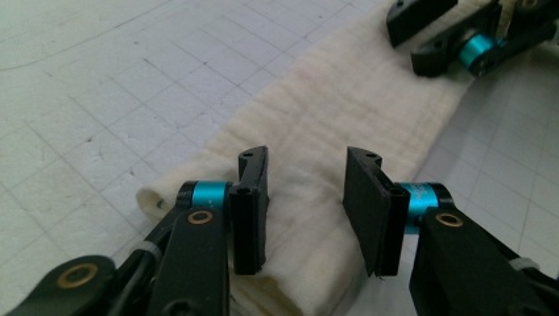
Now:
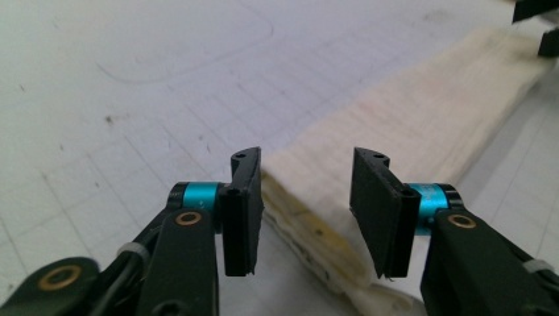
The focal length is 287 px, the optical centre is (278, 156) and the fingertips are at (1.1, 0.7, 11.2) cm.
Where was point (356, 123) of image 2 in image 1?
[298, 100]
